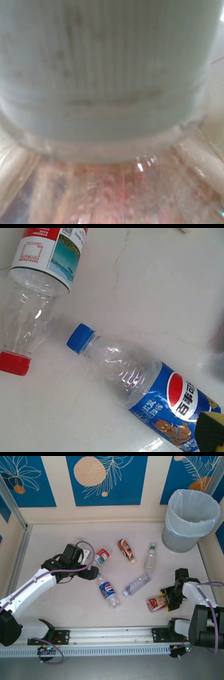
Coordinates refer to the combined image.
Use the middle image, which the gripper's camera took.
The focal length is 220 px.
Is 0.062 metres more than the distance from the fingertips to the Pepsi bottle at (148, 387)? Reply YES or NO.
NO
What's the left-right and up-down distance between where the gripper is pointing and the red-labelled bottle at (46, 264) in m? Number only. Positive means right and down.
[-0.038, -0.048]
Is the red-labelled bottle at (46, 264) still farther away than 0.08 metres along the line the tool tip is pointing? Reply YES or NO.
YES
